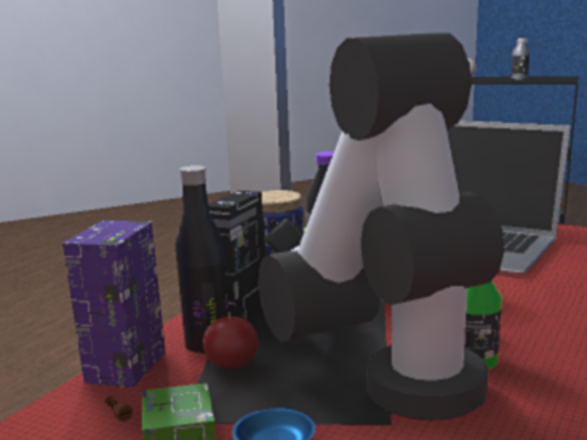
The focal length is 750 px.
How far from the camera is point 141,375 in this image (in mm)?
885

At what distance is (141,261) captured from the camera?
882 millimetres

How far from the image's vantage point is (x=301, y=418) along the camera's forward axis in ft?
2.482

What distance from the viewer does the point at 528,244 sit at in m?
1.296

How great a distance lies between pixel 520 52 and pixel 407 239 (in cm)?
210.0

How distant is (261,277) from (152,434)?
23.8cm

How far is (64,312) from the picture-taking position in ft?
8.943

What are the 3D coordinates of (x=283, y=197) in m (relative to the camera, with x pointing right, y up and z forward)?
(-0.014, 0.032, 1.149)

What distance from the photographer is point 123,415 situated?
789mm

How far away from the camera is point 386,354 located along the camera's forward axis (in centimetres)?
84.6

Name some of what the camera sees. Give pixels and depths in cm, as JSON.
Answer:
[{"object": "bowl", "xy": [274, 431], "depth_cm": 75.3}, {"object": "box", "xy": [115, 301], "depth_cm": 83.9}, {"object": "bottle", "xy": [199, 261], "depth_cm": 91.6}]

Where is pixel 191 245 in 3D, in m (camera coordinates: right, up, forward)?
(-0.123, -0.032, 0.913)

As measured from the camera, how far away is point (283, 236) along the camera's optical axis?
992mm

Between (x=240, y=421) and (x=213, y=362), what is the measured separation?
149 millimetres
